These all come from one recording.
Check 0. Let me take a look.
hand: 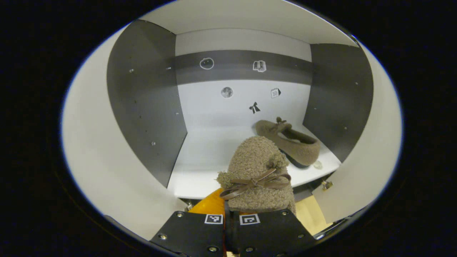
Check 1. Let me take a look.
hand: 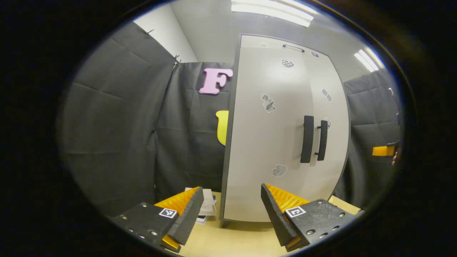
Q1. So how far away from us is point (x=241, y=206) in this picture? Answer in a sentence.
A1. I'd estimate 0.350 m.

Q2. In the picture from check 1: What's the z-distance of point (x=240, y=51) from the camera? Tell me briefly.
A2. 0.377 m or so.

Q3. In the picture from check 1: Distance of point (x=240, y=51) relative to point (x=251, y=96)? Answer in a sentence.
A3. I get 0.261 m.

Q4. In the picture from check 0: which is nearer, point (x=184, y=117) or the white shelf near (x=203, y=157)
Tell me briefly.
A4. The white shelf near (x=203, y=157).

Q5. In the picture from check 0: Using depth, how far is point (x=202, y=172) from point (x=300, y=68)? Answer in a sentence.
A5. I'd say 0.512 m.

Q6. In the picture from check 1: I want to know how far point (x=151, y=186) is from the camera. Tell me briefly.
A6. Depth: 0.660 m.

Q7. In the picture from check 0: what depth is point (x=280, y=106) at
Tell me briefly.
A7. 0.403 m.

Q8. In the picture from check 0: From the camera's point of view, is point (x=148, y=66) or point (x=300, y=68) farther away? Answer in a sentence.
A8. It would be point (x=300, y=68).

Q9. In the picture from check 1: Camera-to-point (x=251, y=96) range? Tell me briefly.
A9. 0.349 m from the camera.

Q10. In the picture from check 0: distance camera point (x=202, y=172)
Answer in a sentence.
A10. I'd estimate 0.267 m.

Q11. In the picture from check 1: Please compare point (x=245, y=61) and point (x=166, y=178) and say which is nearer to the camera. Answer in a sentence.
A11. Point (x=245, y=61) is nearer the lens.

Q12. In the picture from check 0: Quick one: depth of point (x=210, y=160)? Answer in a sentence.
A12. That's 0.303 m.

